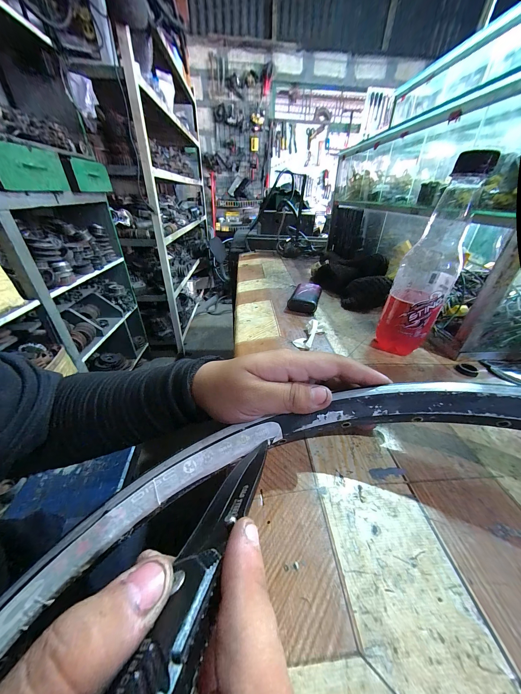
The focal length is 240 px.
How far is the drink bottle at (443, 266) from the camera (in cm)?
26.4
